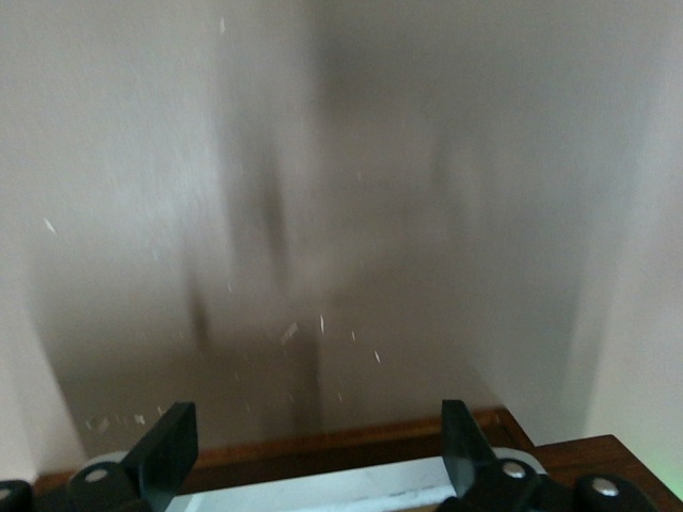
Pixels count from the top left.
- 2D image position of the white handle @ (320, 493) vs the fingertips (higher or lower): lower
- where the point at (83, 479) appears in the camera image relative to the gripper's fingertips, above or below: below
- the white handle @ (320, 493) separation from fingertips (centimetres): 10.2
